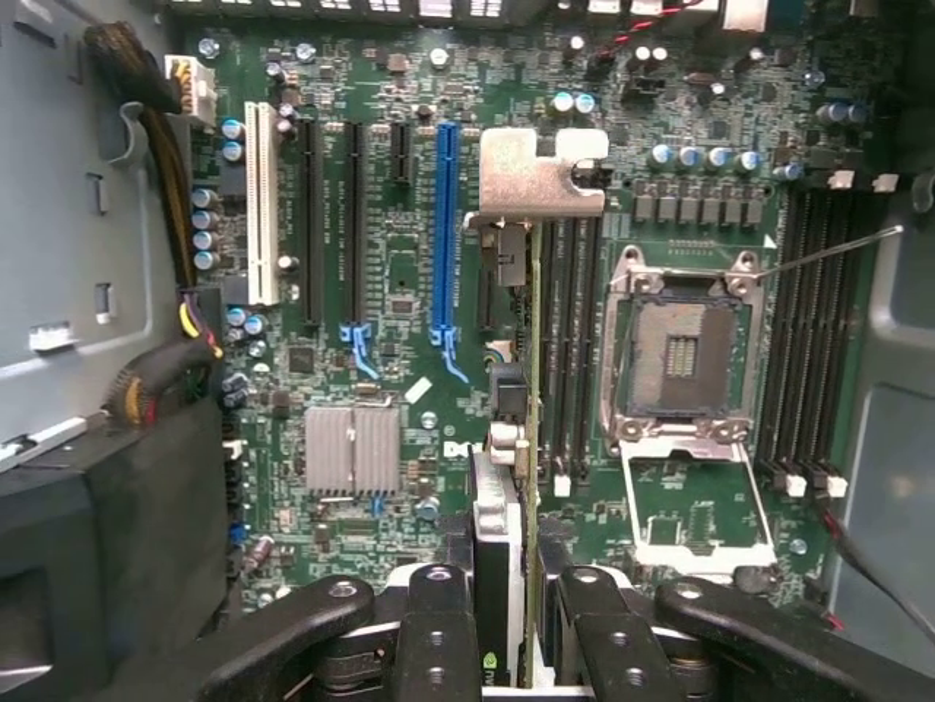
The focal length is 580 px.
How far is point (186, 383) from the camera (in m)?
0.232
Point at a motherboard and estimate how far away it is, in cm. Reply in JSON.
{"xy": [621, 351], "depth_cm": 27.6}
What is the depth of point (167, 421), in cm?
21.1
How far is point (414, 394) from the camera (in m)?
0.278
